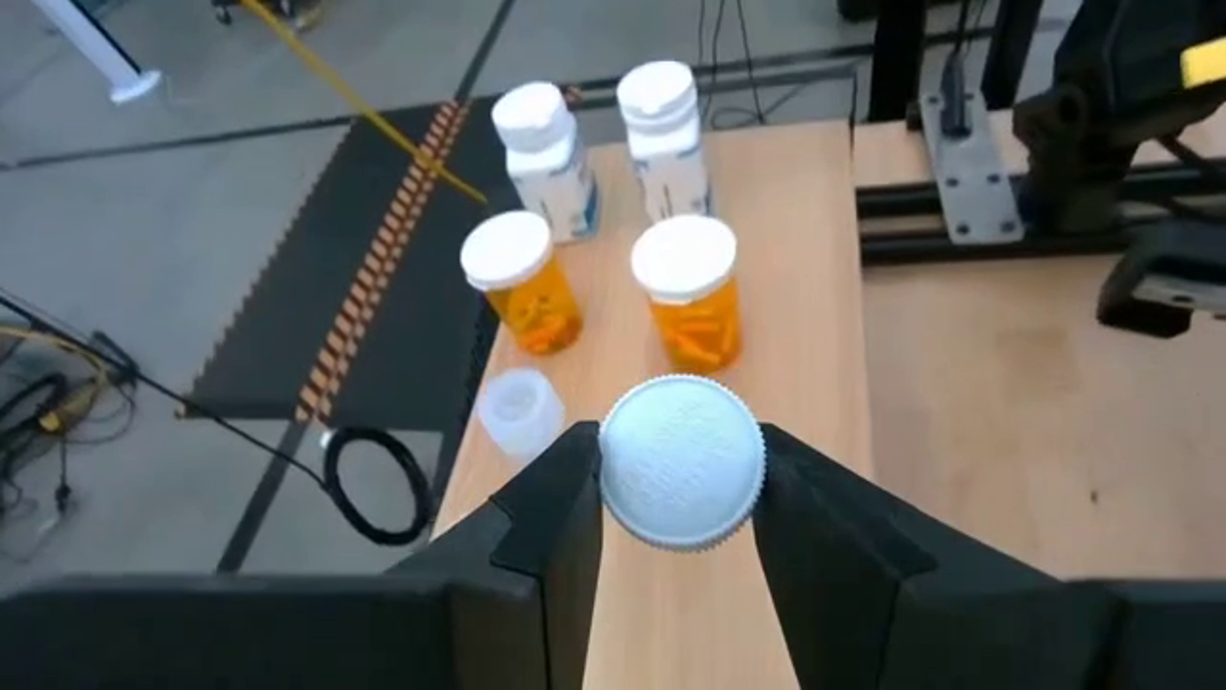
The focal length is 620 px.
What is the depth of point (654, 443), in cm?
9.2
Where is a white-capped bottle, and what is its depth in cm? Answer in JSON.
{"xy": [533, 121], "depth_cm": 32.3}
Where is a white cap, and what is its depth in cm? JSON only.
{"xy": [682, 255], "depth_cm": 25.9}
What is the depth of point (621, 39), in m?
2.451
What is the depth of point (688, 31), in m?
2.377
